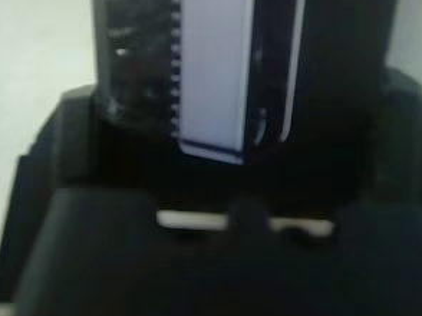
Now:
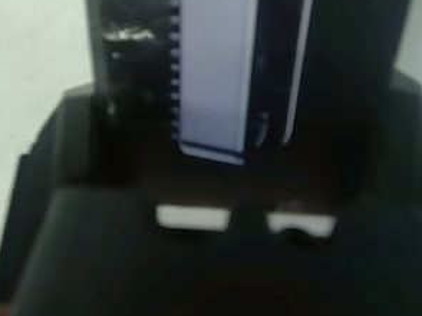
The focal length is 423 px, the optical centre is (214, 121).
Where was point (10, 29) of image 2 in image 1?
[63, 31]
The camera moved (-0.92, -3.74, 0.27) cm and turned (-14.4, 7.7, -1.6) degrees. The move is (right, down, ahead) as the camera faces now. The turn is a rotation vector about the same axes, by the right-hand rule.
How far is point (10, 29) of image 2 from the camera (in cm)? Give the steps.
Same point in image 1: (63, 31)
Lens distortion: small
Without the rotation = (63, 31) rotated by (14.4, -7.7, 1.6) degrees = (-19, -105)
Disparity in y = -105 − 29 = -134 px
Pixels from centre = -105 − 121 = -226 px
Depth = (focal length × move down − pixels from centre × move ahead) ÷ disparity = (423 × (-3.74) − (-226) × 0.27) ÷ (-134) = (-1582.02 − (-61.02)) ÷ (-134) = -1521 ÷ (-134) = 11.4 cm
